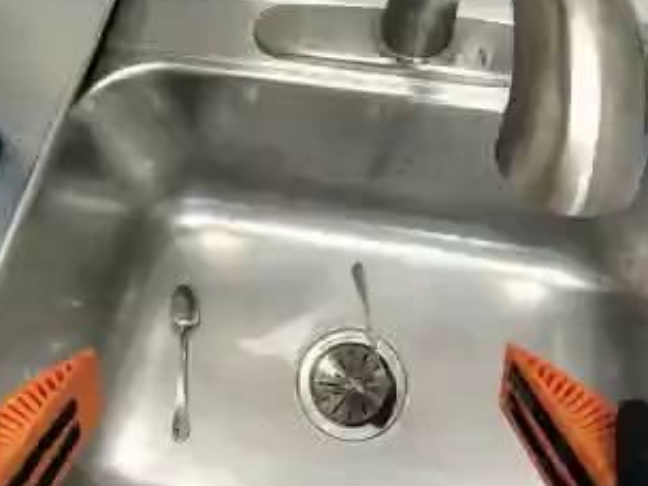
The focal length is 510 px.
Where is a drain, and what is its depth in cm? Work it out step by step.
Location: (350, 378)
Opposite edges: (351, 329), (351, 440)
Apparent span = 440 - 329 = 111 px
Real span ≈ 11.4 cm
Depth = focal length * real span / apparent span = 510 * 11.4 / 111 = 52.4 cm
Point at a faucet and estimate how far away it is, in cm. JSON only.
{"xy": [578, 116], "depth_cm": 17.3}
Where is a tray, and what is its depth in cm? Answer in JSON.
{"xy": [9, 9], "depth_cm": 45.5}
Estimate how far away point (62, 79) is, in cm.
41.9
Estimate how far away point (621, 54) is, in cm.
17.1
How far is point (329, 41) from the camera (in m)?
0.422
